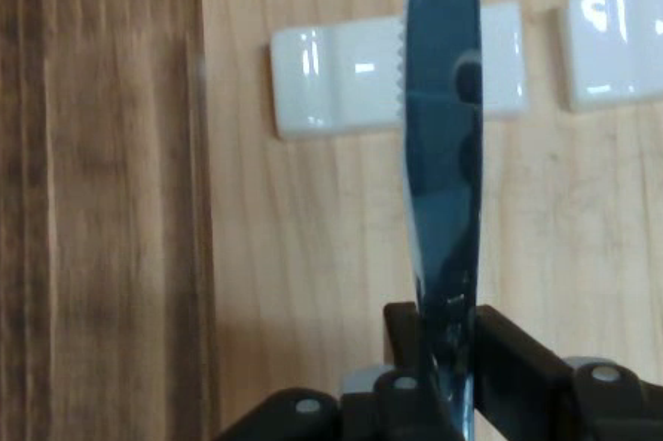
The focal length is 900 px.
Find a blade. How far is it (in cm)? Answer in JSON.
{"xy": [445, 52], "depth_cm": 16.5}
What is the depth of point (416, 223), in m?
0.18
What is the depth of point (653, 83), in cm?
35.2
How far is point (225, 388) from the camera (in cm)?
37.9
